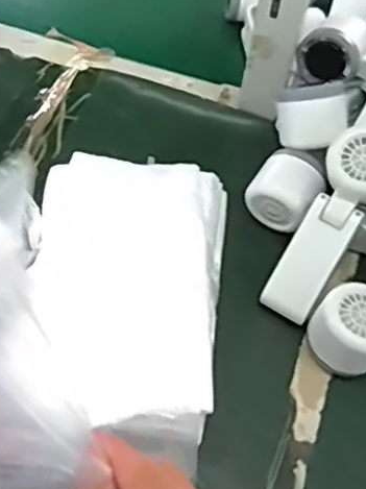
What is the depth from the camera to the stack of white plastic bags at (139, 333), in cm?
52.3
